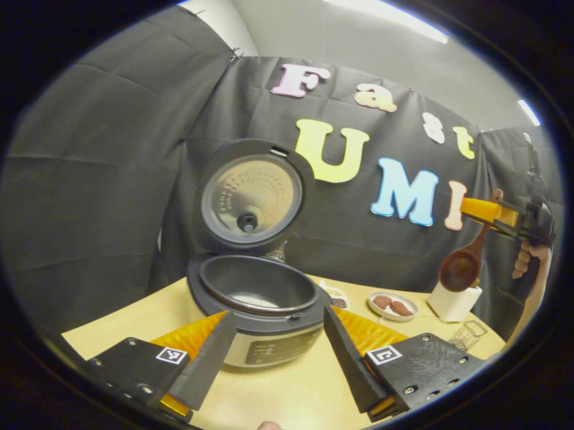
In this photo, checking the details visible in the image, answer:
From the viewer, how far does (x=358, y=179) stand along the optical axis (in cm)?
83.4

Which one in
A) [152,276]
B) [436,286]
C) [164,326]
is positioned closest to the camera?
[164,326]

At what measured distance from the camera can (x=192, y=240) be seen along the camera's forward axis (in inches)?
33.34

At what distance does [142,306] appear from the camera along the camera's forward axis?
26.8 centimetres

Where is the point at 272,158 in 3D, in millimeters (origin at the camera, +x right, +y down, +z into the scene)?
(-26, -120, 342)

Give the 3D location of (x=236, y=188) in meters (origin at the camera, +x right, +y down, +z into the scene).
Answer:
(-0.097, -0.059, 0.357)

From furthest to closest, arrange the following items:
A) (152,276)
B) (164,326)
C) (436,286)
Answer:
(152,276)
(436,286)
(164,326)

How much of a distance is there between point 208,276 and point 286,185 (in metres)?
0.26

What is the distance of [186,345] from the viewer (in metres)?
0.07

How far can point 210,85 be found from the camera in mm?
825

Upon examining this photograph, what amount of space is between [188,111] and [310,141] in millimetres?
659

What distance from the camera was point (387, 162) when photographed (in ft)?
2.65

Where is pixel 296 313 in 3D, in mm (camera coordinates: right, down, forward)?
(14, 159, 237)

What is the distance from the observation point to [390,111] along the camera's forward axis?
0.78m

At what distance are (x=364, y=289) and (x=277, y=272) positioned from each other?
545 mm

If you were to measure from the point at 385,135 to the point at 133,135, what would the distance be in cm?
116.3

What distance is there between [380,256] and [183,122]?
124.7 centimetres

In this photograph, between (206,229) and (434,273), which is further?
(434,273)

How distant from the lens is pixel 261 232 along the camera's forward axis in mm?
435

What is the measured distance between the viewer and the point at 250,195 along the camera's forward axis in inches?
15.06

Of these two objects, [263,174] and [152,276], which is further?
[152,276]

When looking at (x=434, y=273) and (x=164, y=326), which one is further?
(x=434, y=273)

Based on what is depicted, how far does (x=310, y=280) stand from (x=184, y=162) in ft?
2.80
